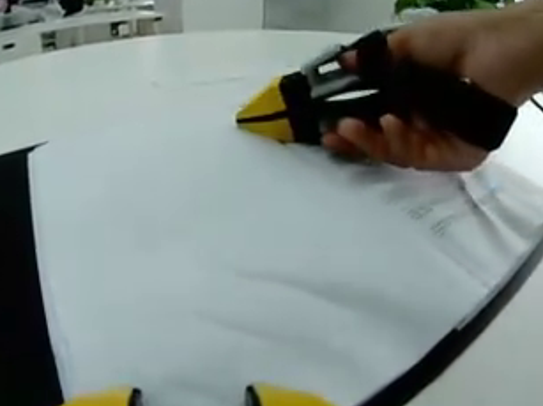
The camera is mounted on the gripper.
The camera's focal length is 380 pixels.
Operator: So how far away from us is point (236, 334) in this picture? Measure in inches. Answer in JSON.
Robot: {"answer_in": 5.5}
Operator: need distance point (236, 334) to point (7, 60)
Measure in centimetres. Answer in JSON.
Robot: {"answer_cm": 229.9}
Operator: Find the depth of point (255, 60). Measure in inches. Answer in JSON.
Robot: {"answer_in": 24.7}
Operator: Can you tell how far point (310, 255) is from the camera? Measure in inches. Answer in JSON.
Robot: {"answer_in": 7.2}
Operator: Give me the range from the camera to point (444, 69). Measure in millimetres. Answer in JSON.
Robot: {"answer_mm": 200}
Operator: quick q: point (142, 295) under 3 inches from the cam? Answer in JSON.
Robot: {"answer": false}
